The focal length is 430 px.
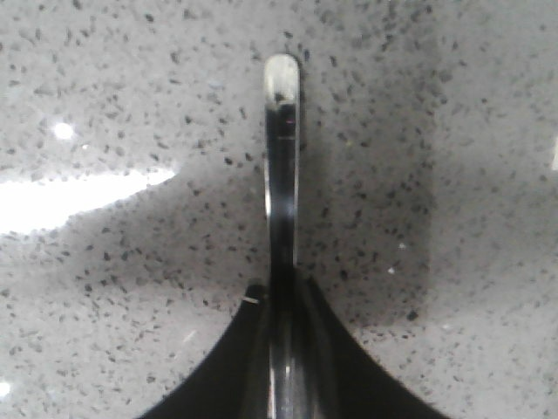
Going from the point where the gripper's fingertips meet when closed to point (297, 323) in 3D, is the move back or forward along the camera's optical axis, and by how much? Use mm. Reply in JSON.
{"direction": "back", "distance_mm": 26}

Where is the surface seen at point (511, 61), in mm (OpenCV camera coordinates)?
(62, -36, 114)

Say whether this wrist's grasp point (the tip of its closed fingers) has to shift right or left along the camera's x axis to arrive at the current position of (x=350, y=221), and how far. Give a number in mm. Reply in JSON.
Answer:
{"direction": "right", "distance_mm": 18}

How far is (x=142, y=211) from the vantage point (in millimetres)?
115

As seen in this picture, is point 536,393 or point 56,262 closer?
point 56,262

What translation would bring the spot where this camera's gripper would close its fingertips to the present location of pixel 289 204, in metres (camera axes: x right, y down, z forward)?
(0.000, -0.030, 0.001)

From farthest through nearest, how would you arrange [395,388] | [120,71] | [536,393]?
[536,393] > [120,71] > [395,388]

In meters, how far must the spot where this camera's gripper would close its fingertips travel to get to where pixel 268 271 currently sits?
0.01

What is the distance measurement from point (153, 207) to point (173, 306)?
0.100 ft

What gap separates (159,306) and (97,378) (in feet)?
0.10

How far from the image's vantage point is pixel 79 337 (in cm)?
12.4

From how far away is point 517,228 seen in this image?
12.9 cm

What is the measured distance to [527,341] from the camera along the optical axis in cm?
14.2

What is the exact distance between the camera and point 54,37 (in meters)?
0.10

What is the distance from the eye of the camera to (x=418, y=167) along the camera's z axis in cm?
12.0

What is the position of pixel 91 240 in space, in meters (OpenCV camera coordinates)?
(-0.050, 0.011, 0.116)

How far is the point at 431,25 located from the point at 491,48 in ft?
0.06

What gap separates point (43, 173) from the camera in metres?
0.11

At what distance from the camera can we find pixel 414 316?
0.14 metres

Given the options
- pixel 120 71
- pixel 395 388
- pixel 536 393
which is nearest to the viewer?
pixel 395 388

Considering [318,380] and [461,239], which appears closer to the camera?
[318,380]

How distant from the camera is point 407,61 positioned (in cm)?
11.1

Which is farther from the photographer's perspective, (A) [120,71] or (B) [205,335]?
(B) [205,335]

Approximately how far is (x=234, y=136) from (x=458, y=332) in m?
0.09

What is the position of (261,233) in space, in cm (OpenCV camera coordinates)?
(-0.4, 1.0, 12.1)

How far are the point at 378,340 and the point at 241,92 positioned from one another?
8.7 cm

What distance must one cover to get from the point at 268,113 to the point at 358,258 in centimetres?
5.0
